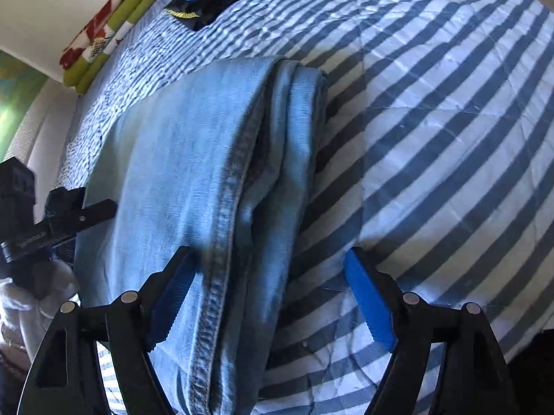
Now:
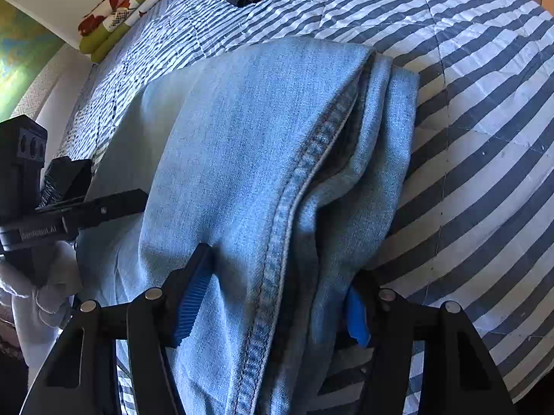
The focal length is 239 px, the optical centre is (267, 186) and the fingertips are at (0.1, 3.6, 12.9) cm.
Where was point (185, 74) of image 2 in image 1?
[144, 106]
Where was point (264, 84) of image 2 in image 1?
[194, 104]
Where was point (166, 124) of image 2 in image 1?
[130, 147]
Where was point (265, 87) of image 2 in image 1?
[195, 107]
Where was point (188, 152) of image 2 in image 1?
[144, 167]
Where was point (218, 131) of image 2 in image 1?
[163, 147]
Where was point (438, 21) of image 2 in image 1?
[362, 11]
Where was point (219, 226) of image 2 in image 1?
[175, 226]
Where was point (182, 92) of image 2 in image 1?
[140, 120]
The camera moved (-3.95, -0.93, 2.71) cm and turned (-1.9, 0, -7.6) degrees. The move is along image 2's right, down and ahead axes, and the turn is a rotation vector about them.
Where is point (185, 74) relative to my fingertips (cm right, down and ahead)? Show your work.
In image 1: (144, 106)
Lens distortion: too large to triangulate
Estimated depth ≈ 17.6 cm
Right of the camera ≈ -7.0 cm
Down from the camera ≈ -9.4 cm
From the fingertips = (right, down, depth) - fingertips = (-7.0, -9.4, 17.6) - (0.1, 3.6, 12.9) = (-7.1, -13.0, 4.7) cm
Is that point where the fingertips would close? no
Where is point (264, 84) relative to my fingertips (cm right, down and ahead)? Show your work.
In image 1: (194, 104)
Lens distortion: too large to triangulate
Estimated depth ≈ 11.5 cm
Right of the camera ≈ -0.2 cm
Down from the camera ≈ -5.2 cm
From the fingertips = (right, down, depth) - fingertips = (-0.2, -5.2, 11.5) - (0.1, 3.6, 12.9) = (-0.3, -8.8, -1.4) cm
Is that point where the fingertips would close? no
